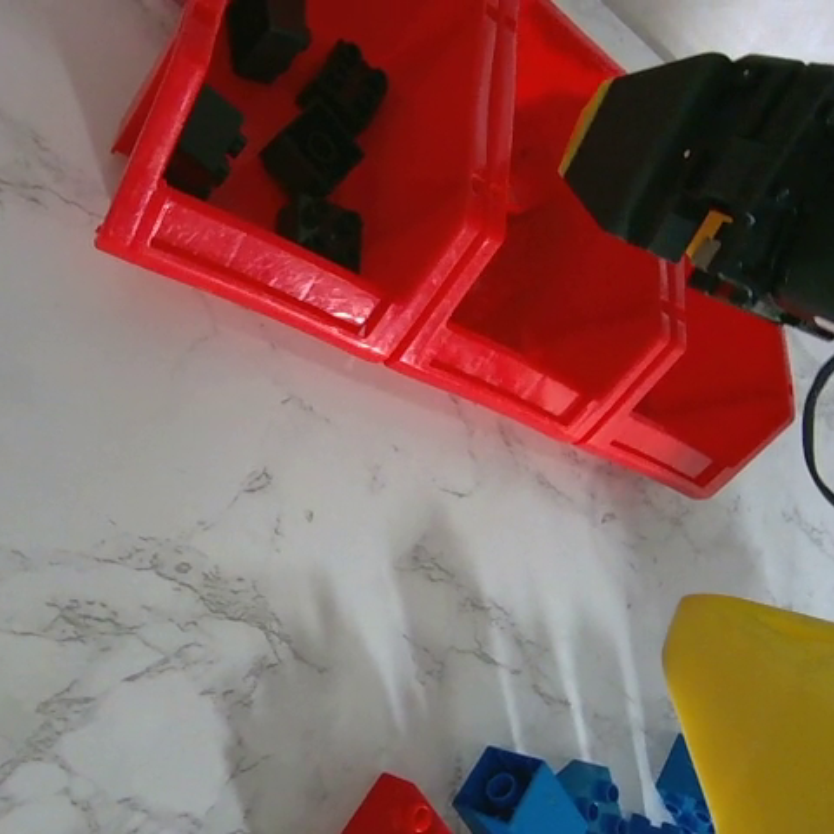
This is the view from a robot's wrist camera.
the red lego @ (395,807) left/right of gripper	right
the blue lego @ (511,794) alignment move from the gripper axis (m; count right and down as positive)	[0.08, 0.20]
approach-axis distance from the fingertips to the red lego @ (395,807) (m)	0.08
fingertip approach offset of the blue lego @ (511,794) (m)	0.10
the red lego @ (395,807) height off gripper centerline, wrist view (m; positive means down)	0.18
